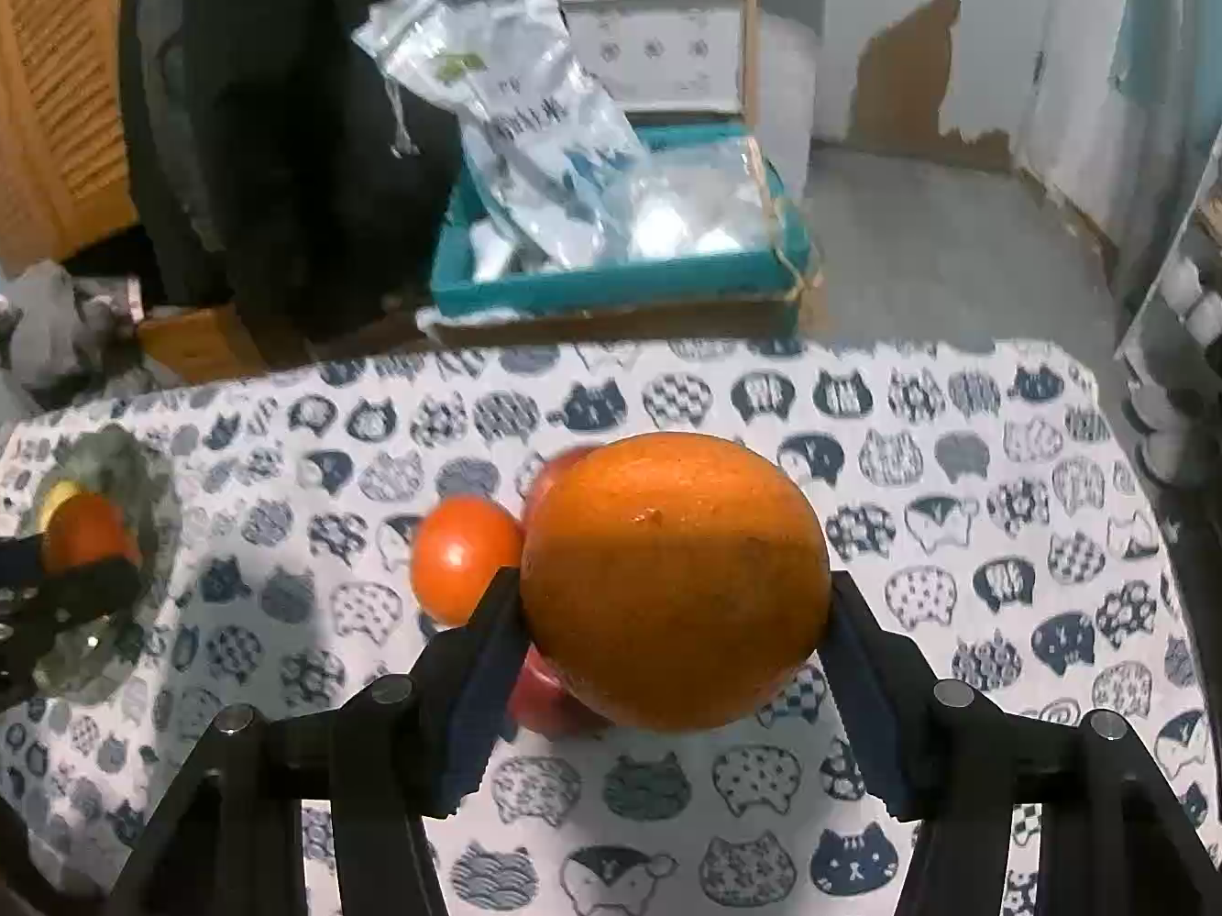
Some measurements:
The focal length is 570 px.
closest between the large orange at (673, 556) and the teal box: The large orange.
breadth of the large orange at (673, 556): 2.2 inches.
